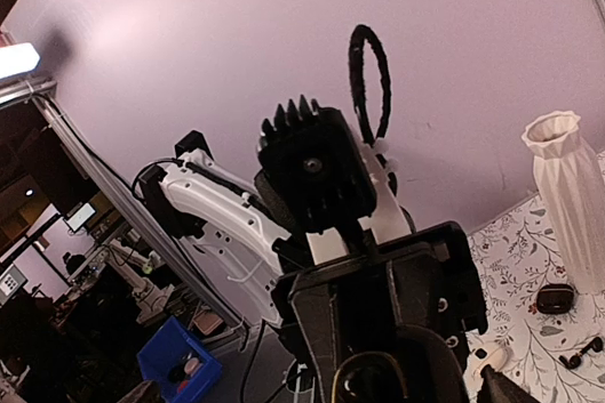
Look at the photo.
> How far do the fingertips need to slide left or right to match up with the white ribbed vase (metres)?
right by 0.263 m
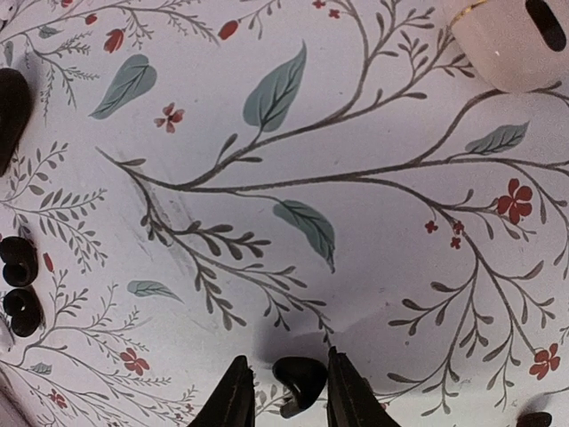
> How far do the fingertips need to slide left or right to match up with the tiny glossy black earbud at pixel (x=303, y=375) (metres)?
right by 0.005 m
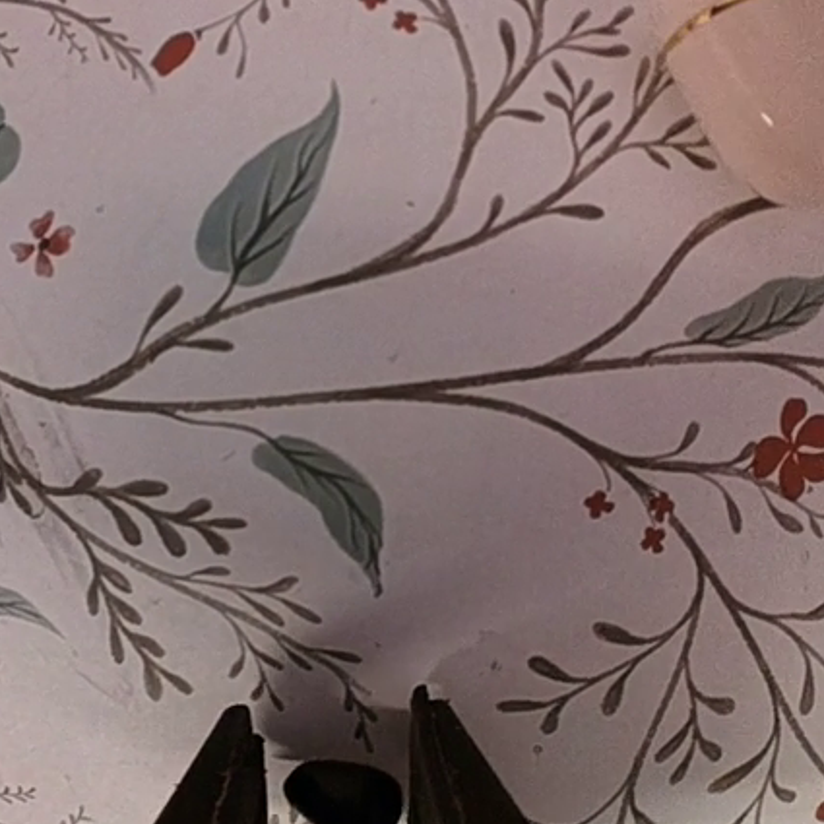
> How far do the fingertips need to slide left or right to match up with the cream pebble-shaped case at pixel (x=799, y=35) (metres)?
right by 0.060 m
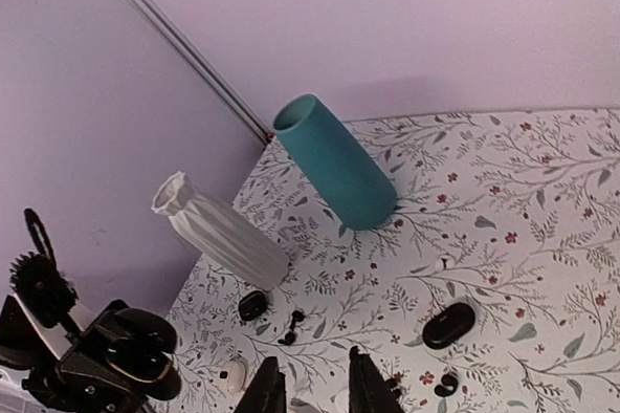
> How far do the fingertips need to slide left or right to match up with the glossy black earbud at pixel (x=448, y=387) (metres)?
right by 0.150 m
